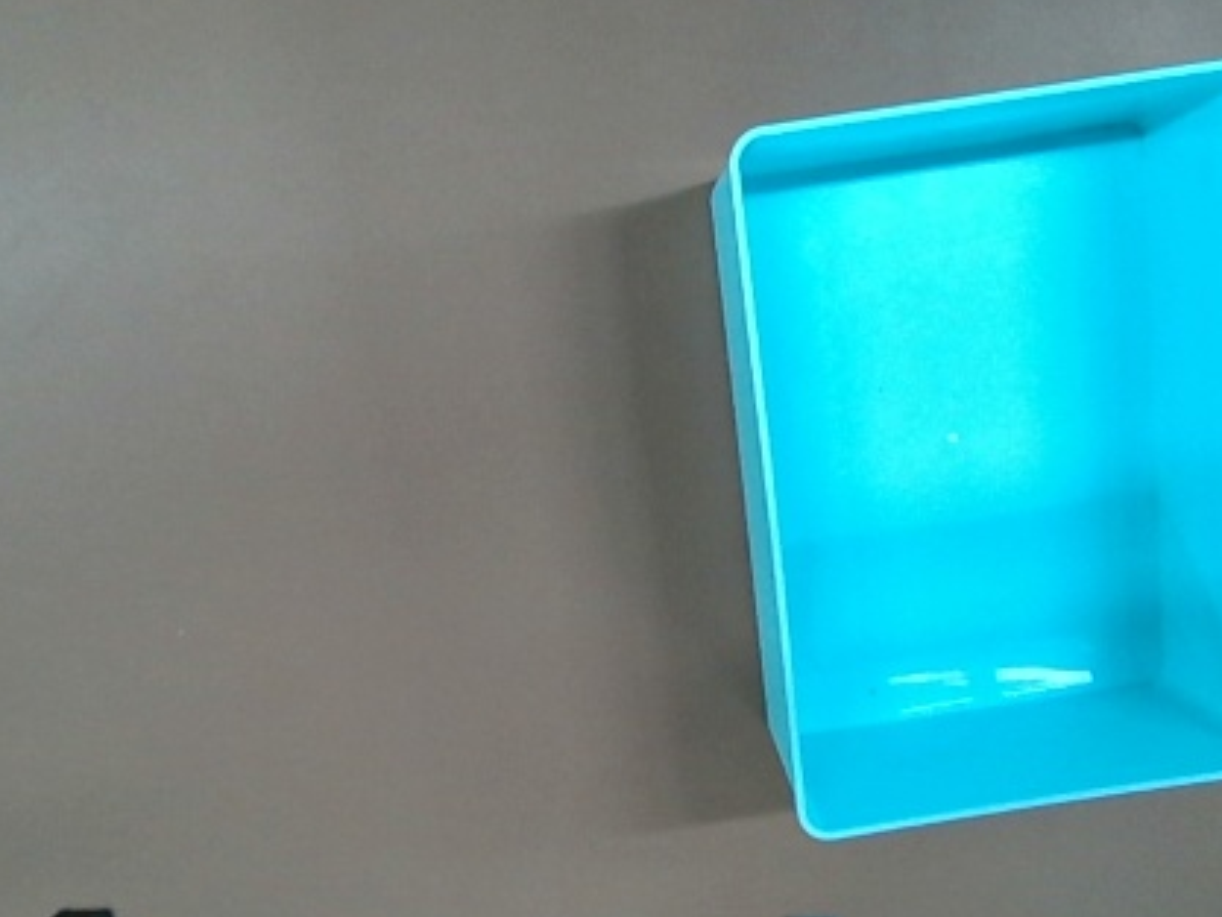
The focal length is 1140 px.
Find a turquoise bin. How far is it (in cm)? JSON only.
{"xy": [1012, 309], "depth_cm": 58.5}
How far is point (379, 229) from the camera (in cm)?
56.9
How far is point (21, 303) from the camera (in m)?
0.571
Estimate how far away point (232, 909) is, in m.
0.634
